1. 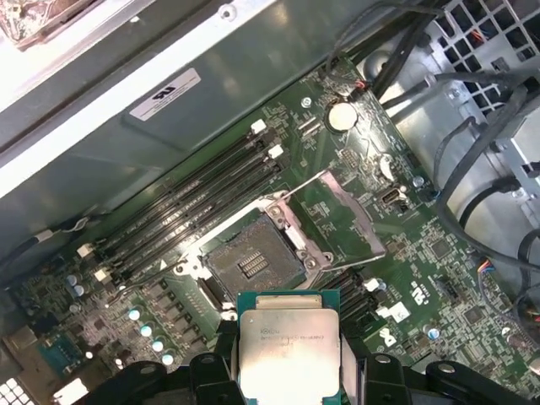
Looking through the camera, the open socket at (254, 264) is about 9.8 inches away.
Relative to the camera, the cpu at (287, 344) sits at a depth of 5.4 inches.
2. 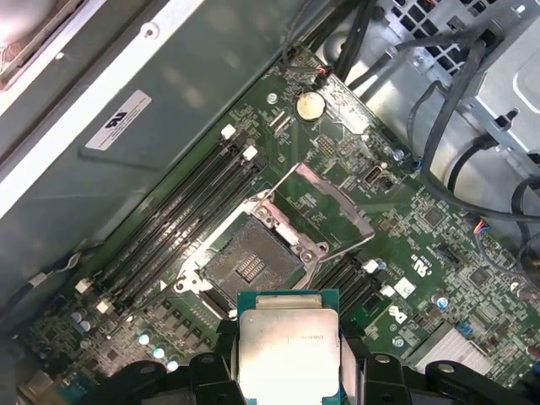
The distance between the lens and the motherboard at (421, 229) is 9.9 inches.
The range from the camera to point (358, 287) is 9.7 inches.
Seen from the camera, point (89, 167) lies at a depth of 5.6 inches.
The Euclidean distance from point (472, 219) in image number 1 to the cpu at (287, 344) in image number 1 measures 8.1 inches.
